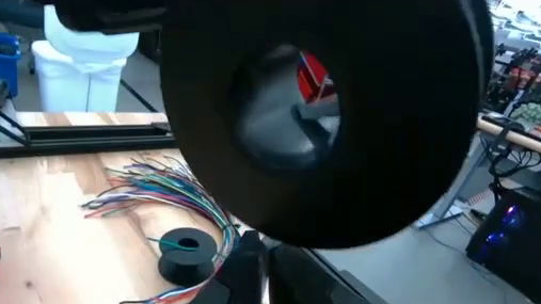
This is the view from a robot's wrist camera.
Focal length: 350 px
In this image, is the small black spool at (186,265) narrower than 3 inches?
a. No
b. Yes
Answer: b
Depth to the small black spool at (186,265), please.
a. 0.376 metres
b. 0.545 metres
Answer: a
